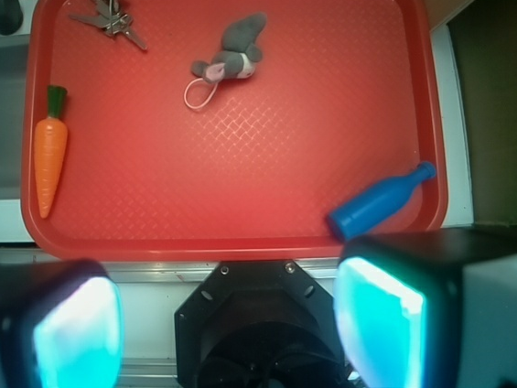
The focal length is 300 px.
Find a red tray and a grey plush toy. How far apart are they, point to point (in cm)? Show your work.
Red tray: at (227, 247), depth ≈ 28.6 cm
Grey plush toy: at (236, 50), depth ≈ 29.6 cm
Difference across the image ≈ 19.1 cm
Depth difference = 29.6 − 28.6 = 1.0 cm
Total distance = √(difference across the image² + depth difference²) = √(19.1² + 1.0²) = 19.1 cm
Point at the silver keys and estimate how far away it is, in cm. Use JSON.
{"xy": [109, 18], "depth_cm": 31.2}
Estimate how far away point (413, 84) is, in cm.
31.6
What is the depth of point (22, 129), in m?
0.312
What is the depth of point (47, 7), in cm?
30.2
